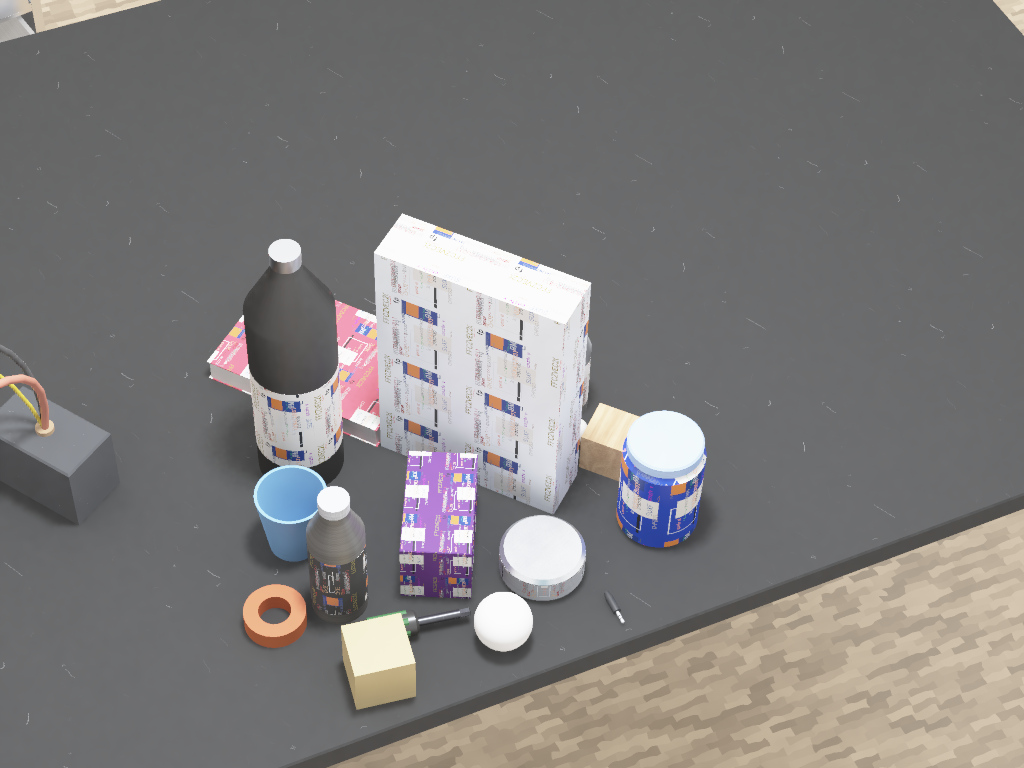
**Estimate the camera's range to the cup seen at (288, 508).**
Around 2.21 m

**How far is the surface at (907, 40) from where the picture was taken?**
Around 2.72 m

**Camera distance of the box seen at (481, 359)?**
Around 2.11 m

